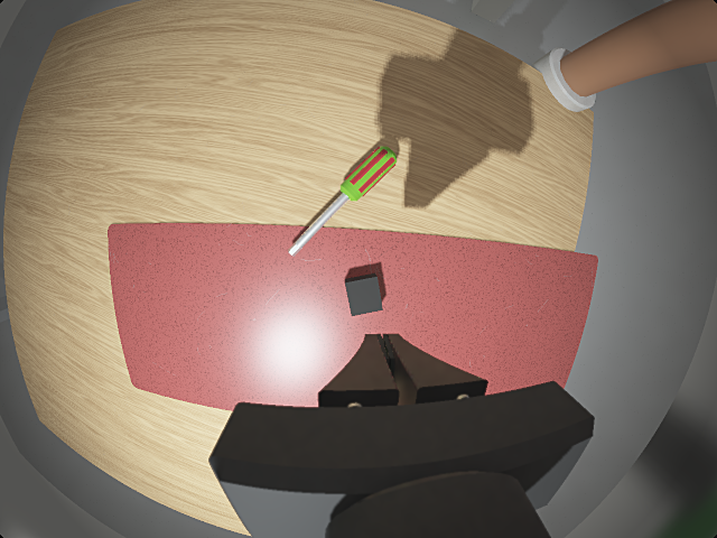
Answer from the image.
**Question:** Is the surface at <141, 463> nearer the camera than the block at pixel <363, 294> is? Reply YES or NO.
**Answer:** NO

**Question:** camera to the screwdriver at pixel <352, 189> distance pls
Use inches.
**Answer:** 8.9 in

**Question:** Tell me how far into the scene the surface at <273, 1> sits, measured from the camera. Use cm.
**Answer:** 20.0 cm

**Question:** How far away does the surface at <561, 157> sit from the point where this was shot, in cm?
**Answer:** 25.4 cm

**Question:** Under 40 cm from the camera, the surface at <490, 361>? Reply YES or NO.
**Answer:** YES

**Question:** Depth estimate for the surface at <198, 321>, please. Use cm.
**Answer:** 26.0 cm

